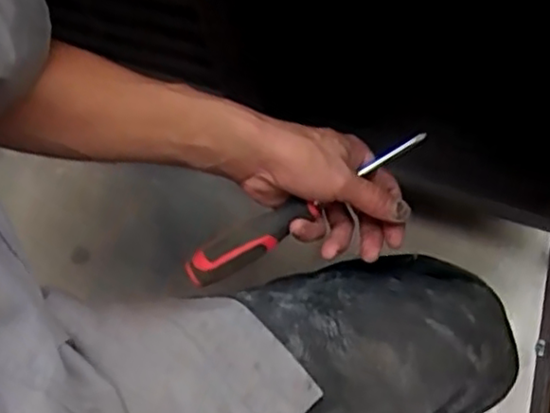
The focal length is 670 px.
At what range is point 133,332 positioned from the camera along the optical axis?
0.476 meters

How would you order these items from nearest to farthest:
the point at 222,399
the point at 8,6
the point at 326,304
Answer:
the point at 8,6, the point at 222,399, the point at 326,304

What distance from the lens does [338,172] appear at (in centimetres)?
48.3

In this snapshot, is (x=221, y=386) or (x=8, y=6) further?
(x=221, y=386)

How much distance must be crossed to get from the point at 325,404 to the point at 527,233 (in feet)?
1.250

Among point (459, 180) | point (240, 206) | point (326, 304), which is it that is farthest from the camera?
point (240, 206)

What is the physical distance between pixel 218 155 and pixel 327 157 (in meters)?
0.079

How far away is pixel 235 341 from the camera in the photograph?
1.632 feet

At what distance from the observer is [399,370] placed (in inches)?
19.65

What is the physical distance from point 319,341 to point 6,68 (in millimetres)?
285

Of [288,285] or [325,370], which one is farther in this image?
[288,285]

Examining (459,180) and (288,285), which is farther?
(459,180)

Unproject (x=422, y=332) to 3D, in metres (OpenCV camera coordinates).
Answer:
(0.114, 0.097, 0.514)

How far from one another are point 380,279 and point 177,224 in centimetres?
35.3

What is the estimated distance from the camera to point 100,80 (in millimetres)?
470

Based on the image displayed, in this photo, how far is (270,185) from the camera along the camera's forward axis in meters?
0.495

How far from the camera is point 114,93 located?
47.3 centimetres

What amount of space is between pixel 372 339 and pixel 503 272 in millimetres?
329

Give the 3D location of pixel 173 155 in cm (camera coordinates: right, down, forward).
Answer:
(-7.4, -3.7, 49.2)

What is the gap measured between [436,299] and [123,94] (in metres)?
0.287

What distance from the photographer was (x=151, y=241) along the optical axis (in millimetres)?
842

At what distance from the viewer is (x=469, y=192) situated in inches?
27.27

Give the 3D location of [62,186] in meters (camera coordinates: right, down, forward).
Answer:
(-0.283, -0.027, 0.897)
